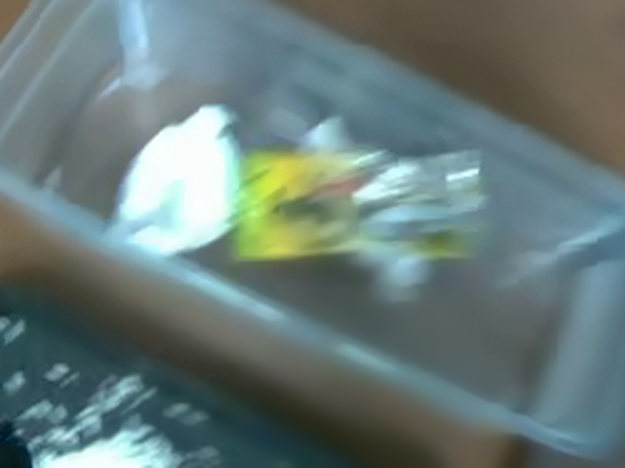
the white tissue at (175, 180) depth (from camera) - 0.419 m
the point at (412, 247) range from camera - 0.352 m
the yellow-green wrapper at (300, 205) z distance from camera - 0.422 m
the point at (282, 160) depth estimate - 0.431 m
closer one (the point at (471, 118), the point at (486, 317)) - the point at (471, 118)
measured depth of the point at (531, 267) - 0.474 m
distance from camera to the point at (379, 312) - 0.455 m
